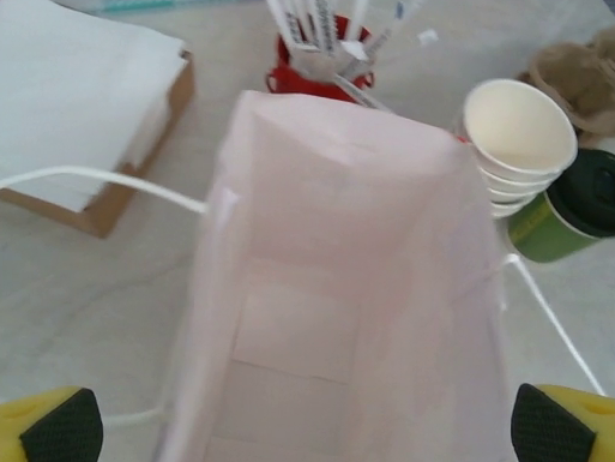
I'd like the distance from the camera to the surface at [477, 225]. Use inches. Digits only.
8.7
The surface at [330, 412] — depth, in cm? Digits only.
41.1
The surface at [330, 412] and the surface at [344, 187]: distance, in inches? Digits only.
9.1
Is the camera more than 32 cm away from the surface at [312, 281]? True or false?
True
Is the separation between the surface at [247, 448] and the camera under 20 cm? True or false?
False
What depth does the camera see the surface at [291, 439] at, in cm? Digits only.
39.6
